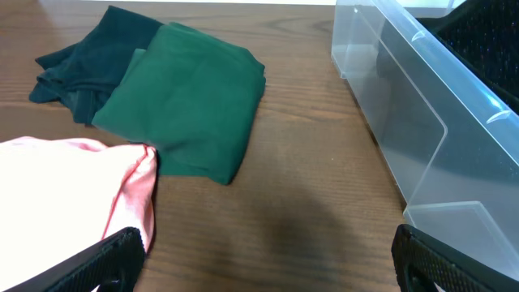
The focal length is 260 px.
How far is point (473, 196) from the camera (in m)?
0.137
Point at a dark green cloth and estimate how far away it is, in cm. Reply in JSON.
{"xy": [181, 106], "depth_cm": 23.8}
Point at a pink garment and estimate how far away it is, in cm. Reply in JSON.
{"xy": [76, 182], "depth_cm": 20.1}
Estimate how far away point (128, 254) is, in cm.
8.6
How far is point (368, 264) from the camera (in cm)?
20.6
